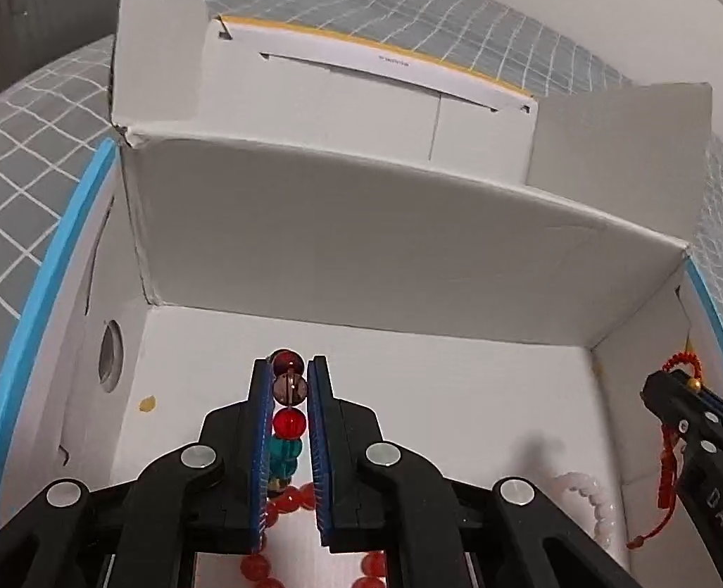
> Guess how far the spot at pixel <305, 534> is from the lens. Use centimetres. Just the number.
18.6
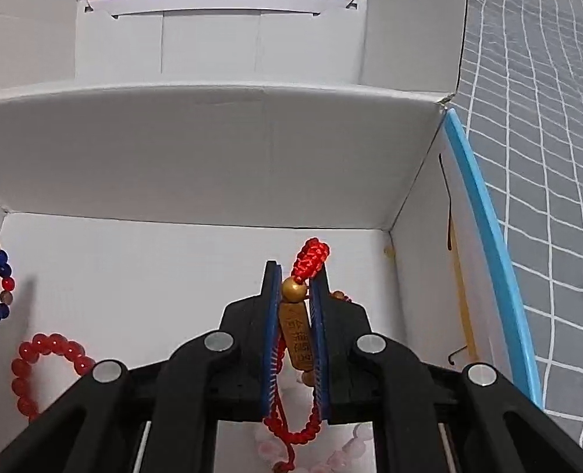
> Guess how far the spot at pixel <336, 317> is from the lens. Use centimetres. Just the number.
9.4
